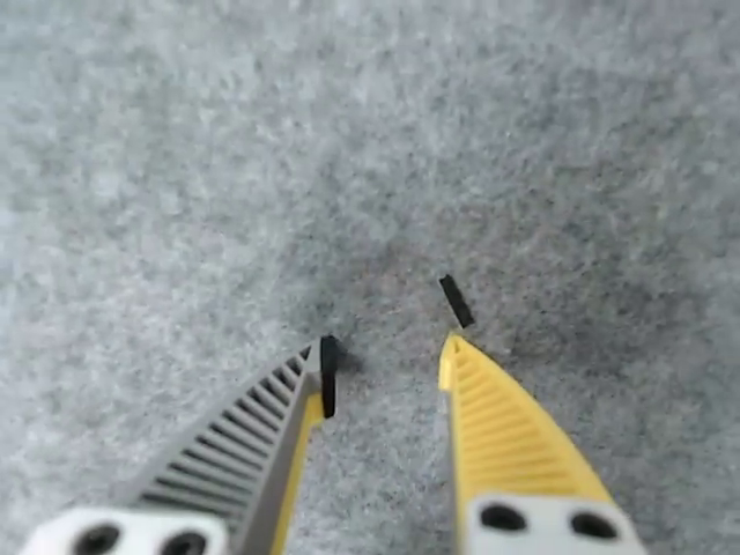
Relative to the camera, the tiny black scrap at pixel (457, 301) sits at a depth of 112 millimetres.
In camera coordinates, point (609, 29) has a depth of 94 millimetres.
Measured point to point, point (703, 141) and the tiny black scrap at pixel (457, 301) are 56 millimetres apart.
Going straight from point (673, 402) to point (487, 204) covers 67 millimetres.
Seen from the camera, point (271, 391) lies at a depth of 106 millimetres.
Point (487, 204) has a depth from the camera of 104 millimetres.
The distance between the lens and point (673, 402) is 122 millimetres.
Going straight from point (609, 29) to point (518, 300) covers 54 millimetres.
